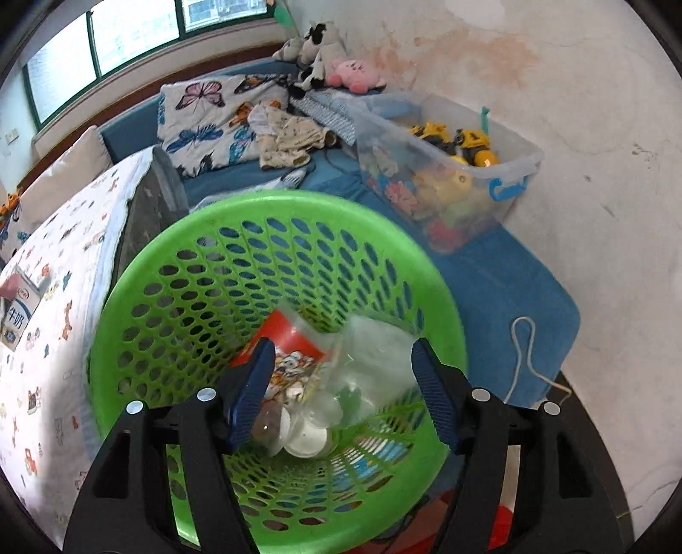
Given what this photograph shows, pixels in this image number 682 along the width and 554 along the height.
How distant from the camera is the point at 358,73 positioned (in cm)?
75.3

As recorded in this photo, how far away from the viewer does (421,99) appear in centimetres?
66.5

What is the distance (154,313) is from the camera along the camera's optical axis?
7.53 inches

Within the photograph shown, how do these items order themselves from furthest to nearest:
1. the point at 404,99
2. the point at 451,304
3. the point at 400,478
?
the point at 404,99, the point at 451,304, the point at 400,478

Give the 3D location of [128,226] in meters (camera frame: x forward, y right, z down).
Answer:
(0.242, -0.267, -0.061)

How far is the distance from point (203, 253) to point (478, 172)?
1.294ft

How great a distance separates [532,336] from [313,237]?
0.478 m

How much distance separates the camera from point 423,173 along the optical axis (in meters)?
0.474

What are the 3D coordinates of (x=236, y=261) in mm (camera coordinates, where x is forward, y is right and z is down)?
(255, -110, -15)

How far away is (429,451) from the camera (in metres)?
0.107

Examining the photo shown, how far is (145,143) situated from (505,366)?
1462 millimetres

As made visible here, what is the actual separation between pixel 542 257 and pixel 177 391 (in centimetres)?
77.9

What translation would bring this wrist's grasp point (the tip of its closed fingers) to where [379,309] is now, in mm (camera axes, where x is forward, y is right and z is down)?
(109, 32, -5)

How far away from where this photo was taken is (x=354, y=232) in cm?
21.0

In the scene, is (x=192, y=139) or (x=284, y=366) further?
(x=192, y=139)

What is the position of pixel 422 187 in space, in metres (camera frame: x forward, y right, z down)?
(0.497, 0.161, -0.179)

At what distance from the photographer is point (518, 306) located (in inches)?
18.48

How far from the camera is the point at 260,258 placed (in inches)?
10.31

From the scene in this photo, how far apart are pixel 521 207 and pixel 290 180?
651 mm

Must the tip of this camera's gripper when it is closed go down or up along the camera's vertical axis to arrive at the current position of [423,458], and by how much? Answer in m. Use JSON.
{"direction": "down", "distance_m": 0.057}

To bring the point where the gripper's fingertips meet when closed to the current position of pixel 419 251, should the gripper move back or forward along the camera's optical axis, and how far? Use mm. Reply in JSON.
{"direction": "forward", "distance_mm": 49}

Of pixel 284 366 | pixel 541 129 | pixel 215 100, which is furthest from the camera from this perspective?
pixel 215 100

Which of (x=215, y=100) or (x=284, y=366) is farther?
(x=215, y=100)

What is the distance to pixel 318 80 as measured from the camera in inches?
32.69

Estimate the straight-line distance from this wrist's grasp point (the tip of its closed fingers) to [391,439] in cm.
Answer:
9.4

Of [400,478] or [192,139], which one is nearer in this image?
[400,478]

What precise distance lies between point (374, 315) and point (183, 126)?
108.1cm
